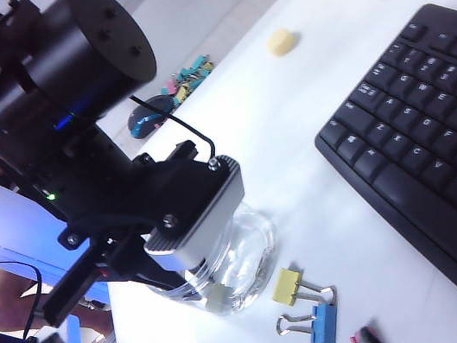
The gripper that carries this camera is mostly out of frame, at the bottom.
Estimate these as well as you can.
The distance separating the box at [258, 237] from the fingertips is 26.0 cm.
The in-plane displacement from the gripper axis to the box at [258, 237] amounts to 1.2 cm right and 14.6 cm down.
